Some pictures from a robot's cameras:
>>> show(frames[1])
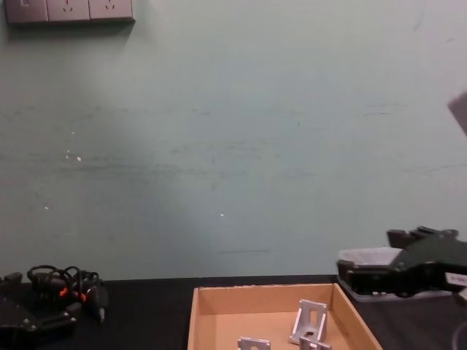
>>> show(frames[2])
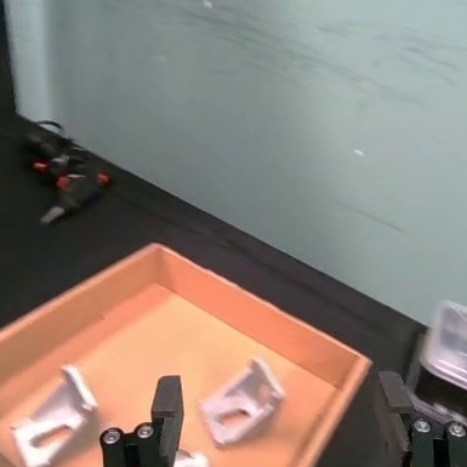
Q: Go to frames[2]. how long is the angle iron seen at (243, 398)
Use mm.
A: 55 millimetres
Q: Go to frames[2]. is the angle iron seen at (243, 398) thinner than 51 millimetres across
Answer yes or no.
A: yes
